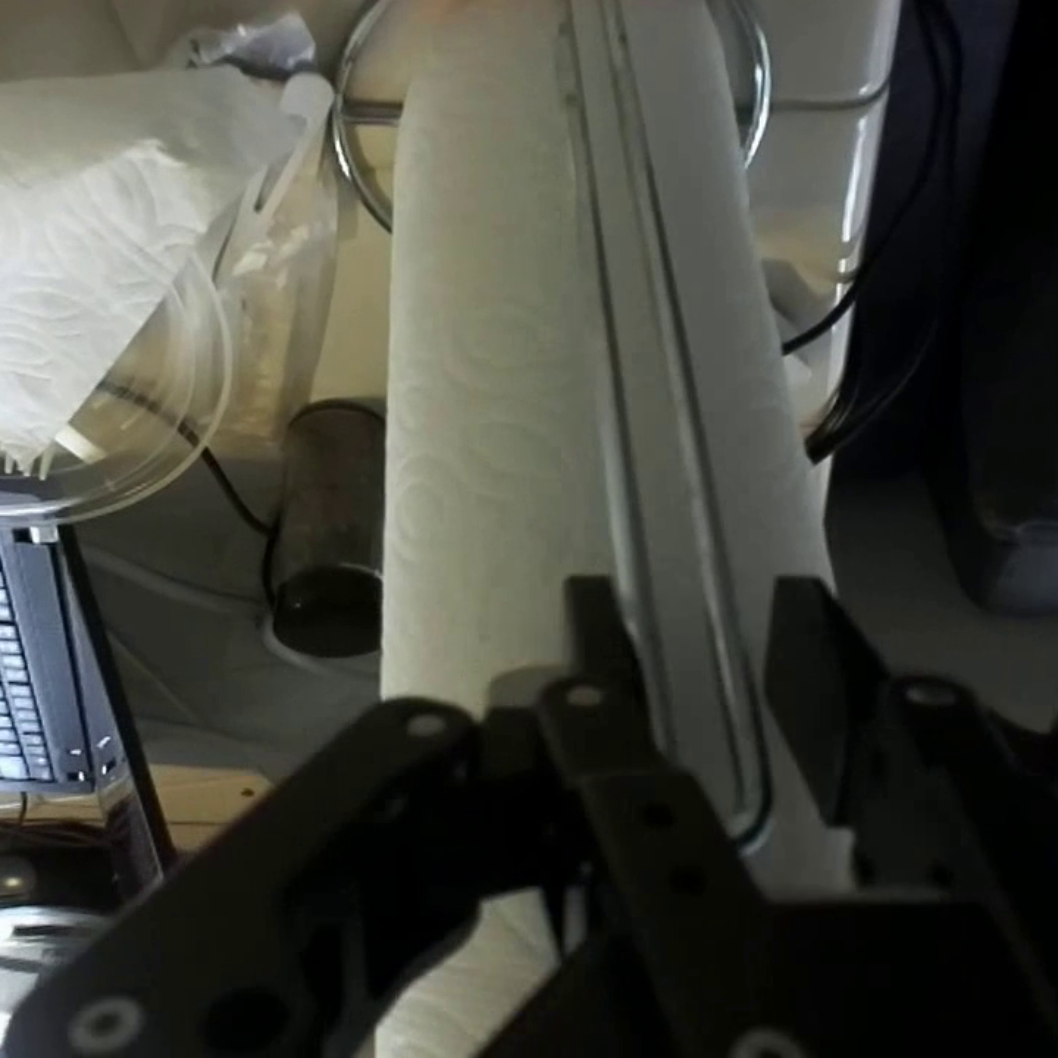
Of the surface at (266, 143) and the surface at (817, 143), the surface at (266, 143) is higher.
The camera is 0.277 m above the work surface.
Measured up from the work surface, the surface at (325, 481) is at 0.030 m.
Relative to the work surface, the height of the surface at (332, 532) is 0.054 m.
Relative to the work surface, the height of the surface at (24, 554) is 0.022 m.
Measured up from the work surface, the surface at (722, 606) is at 0.195 m.
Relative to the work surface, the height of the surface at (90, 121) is 0.048 m.
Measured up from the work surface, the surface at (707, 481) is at 0.171 m.
